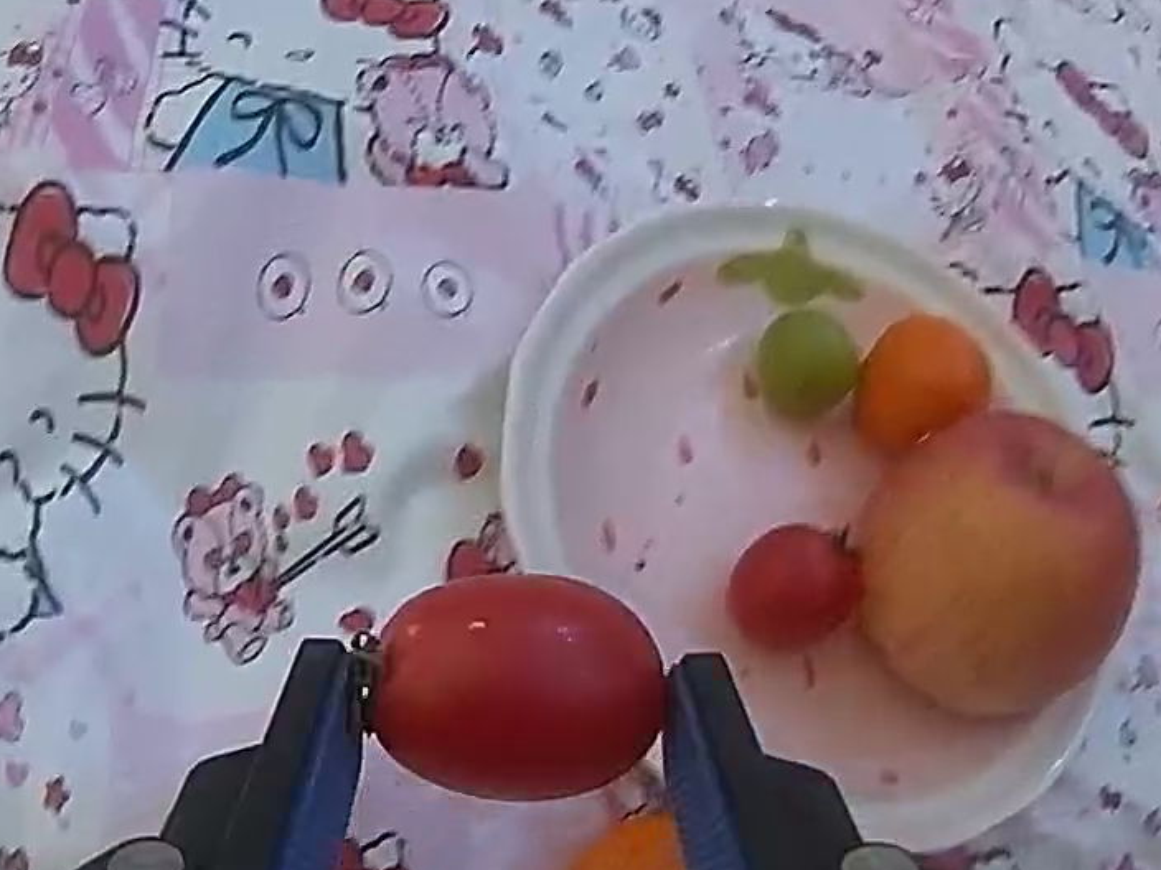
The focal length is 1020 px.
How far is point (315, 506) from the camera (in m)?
0.250
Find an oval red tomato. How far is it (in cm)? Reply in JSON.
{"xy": [515, 710], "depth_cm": 10.8}
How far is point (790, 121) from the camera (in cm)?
34.5
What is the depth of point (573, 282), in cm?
27.8
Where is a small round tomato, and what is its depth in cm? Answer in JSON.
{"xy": [792, 587], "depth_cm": 25.0}
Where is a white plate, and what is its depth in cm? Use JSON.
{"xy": [586, 501], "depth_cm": 26.9}
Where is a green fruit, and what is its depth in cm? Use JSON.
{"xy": [803, 361], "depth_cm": 28.9}
